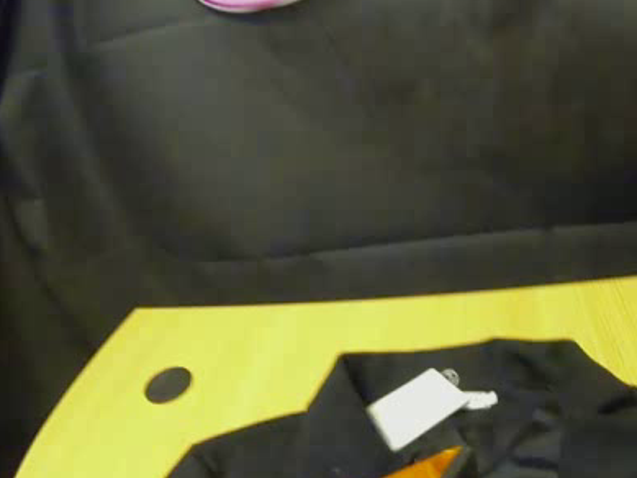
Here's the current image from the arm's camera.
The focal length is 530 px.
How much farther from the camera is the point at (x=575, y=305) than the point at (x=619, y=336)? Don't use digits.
six centimetres
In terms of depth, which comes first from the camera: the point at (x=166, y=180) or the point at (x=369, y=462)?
the point at (x=369, y=462)
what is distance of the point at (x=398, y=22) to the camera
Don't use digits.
fifty-three centimetres
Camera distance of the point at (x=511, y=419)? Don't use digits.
thirty-one centimetres
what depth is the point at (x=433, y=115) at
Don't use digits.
fifty-six centimetres
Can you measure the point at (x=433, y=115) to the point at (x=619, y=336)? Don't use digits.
thirty-five centimetres
